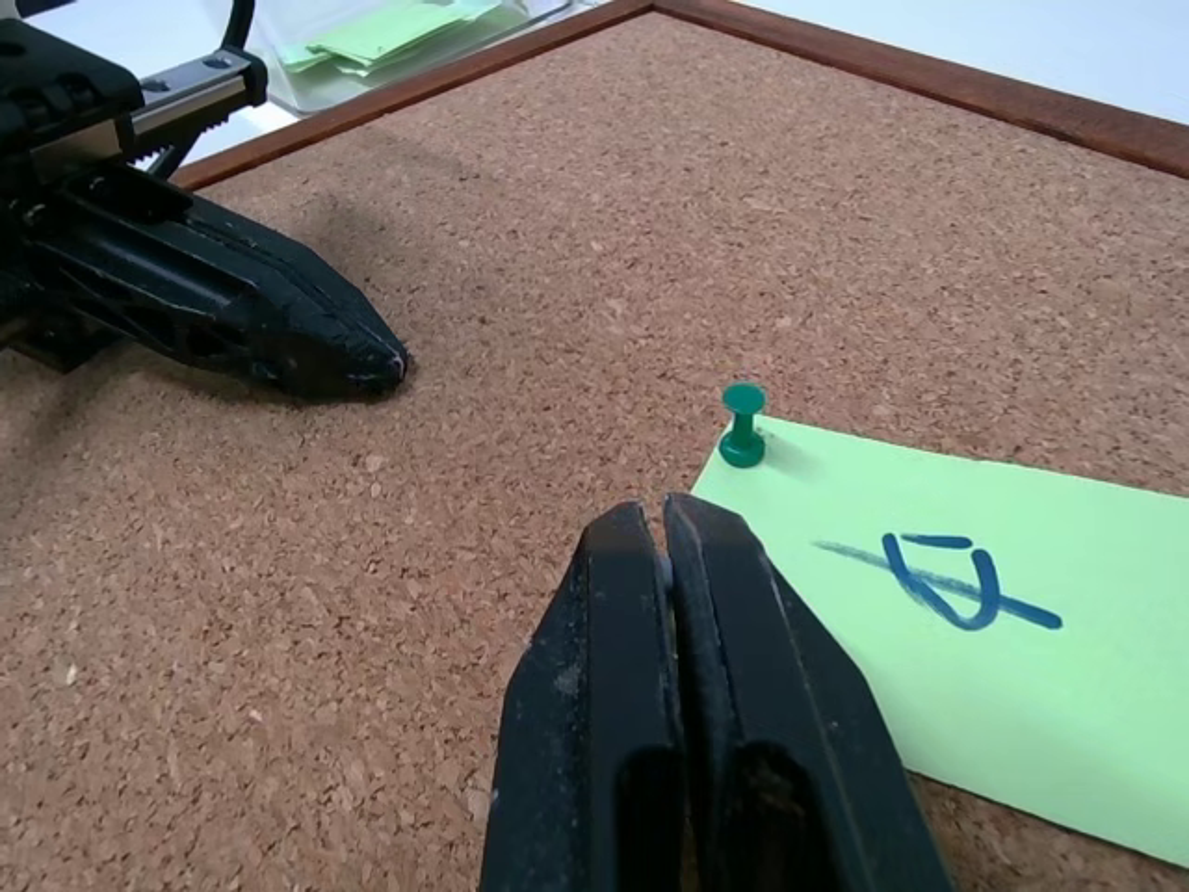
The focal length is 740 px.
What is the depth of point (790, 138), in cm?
19.8
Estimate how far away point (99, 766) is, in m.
0.104
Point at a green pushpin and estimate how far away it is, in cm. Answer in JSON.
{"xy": [744, 424], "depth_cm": 11.8}
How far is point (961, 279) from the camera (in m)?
0.147
